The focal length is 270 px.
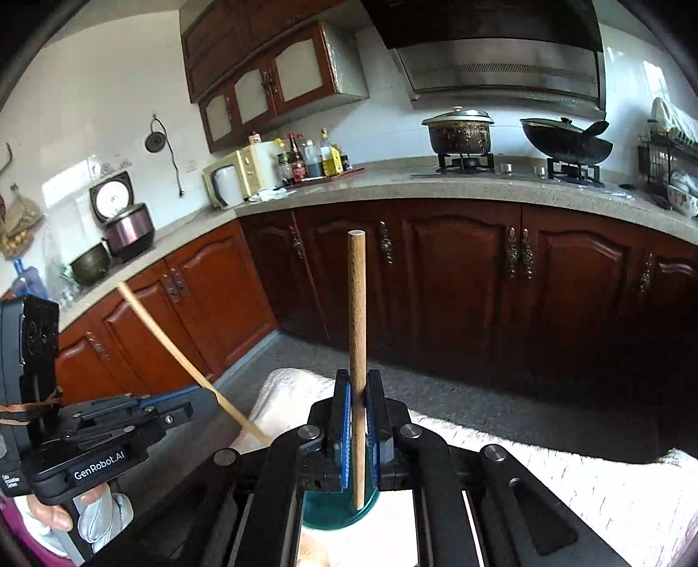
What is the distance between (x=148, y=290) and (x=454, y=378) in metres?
1.30

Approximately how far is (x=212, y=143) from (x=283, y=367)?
148.7cm

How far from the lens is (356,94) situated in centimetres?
103.8

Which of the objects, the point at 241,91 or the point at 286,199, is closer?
the point at 286,199

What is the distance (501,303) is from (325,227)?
647 mm

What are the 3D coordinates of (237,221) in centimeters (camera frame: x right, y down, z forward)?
(-53.9, -30.8, 121.7)

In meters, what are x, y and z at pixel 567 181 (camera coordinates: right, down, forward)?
(0.608, -0.309, 0.540)

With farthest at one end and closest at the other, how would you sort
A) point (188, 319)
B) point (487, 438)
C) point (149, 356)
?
point (188, 319) > point (149, 356) > point (487, 438)

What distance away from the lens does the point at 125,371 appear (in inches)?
31.25

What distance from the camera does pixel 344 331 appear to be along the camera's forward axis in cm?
120.6

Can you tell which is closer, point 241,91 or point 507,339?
point 507,339

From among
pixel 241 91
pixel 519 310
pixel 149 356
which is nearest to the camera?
pixel 519 310

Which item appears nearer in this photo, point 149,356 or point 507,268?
point 507,268

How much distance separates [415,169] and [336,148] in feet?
1.35

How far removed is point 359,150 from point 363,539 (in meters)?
1.50

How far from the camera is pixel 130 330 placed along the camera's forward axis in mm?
818

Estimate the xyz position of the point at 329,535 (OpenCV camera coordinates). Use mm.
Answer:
(-26, 318, 233)

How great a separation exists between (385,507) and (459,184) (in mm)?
705

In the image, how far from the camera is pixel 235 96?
3.878ft

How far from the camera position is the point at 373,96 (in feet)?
3.67

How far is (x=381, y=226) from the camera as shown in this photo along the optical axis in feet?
2.77

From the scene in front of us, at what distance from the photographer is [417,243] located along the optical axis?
2.648 ft

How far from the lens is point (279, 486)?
5.2cm
